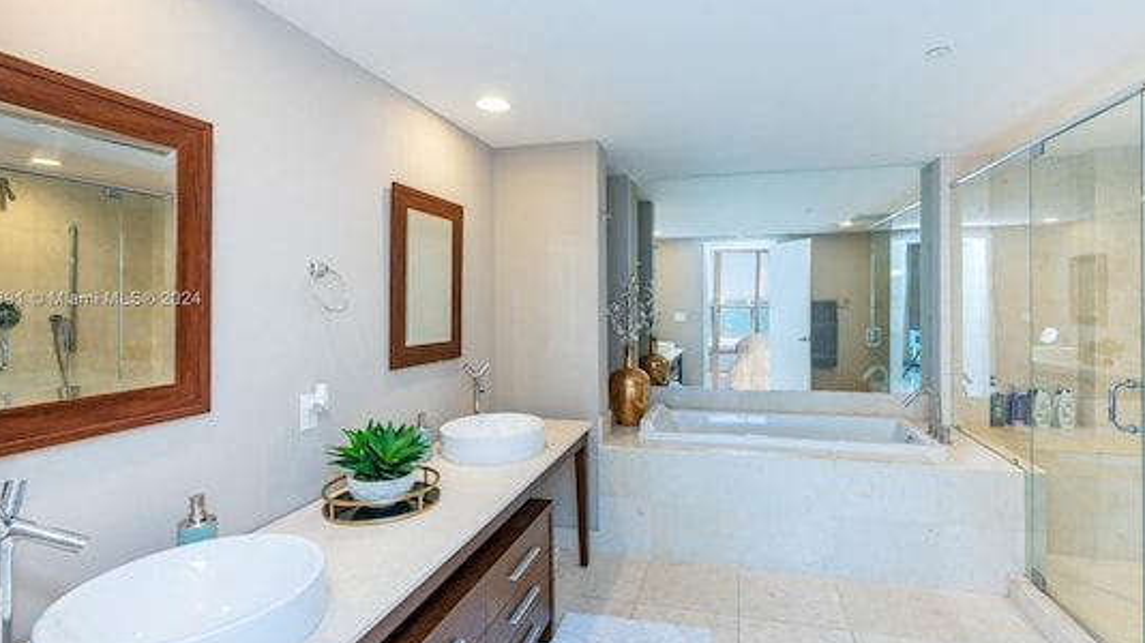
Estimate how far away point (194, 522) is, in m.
1.30
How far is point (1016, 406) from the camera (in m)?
3.01
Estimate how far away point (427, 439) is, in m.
2.40
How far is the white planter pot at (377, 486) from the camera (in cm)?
160.9
